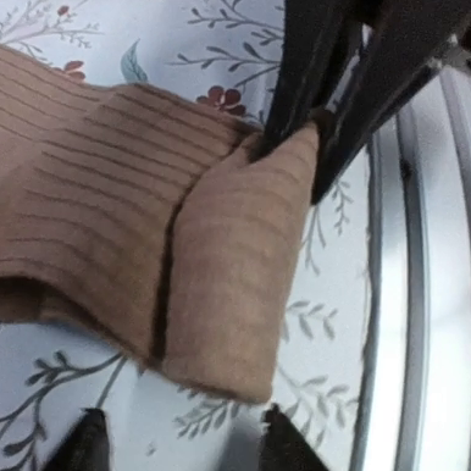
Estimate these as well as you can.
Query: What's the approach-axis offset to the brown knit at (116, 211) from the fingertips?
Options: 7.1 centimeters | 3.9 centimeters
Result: 3.9 centimeters
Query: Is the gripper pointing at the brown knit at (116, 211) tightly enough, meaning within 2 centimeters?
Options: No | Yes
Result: No
